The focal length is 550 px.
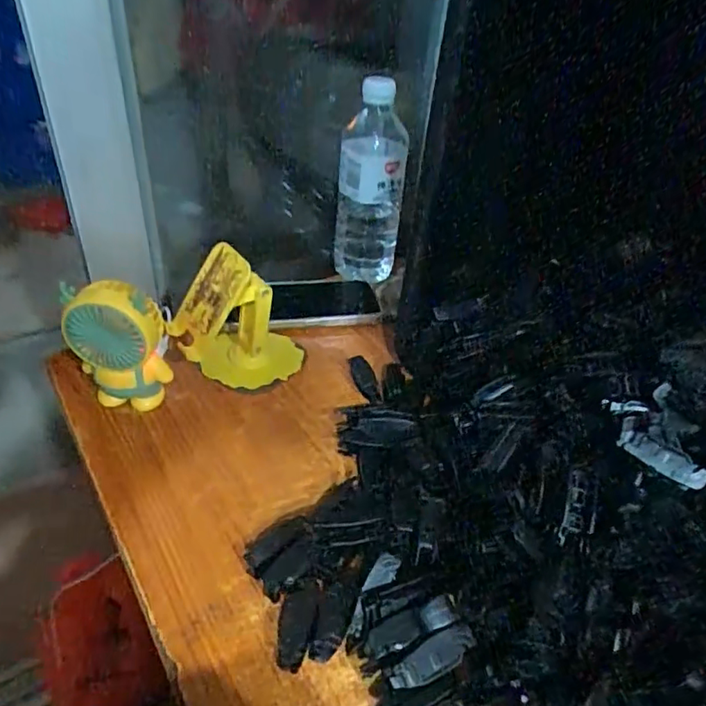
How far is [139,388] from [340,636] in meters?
0.246

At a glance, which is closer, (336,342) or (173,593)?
(173,593)

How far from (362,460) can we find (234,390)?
140mm

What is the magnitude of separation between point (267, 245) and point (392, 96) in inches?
12.05

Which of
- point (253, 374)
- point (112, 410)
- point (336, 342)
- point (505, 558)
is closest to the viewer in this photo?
point (505, 558)

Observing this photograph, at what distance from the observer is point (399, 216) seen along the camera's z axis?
62.5cm

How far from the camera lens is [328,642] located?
0.311 metres

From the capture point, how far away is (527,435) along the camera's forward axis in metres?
0.369

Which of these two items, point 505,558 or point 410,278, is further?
point 410,278

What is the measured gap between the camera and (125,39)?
434 millimetres

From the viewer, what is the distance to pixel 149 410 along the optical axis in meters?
0.447

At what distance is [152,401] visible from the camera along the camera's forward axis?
17.62 inches

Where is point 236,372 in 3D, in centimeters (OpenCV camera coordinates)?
(-10.5, 1.7, 49.3)

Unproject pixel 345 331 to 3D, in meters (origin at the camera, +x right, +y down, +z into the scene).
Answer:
(-0.008, -0.022, 0.563)

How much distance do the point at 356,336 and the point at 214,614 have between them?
0.306 meters

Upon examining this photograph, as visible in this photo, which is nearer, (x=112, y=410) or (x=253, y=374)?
(x=112, y=410)

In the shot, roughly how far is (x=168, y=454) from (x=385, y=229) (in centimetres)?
34.6

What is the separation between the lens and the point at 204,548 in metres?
0.359

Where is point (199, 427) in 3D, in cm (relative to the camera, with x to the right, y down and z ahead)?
(-12.6, 6.1, 44.8)

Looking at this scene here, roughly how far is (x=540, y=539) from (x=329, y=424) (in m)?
0.197

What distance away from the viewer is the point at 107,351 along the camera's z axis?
407mm

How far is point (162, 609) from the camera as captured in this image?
32.1 cm

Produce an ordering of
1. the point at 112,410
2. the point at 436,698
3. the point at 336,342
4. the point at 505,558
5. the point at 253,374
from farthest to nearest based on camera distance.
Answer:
the point at 336,342
the point at 253,374
the point at 112,410
the point at 505,558
the point at 436,698
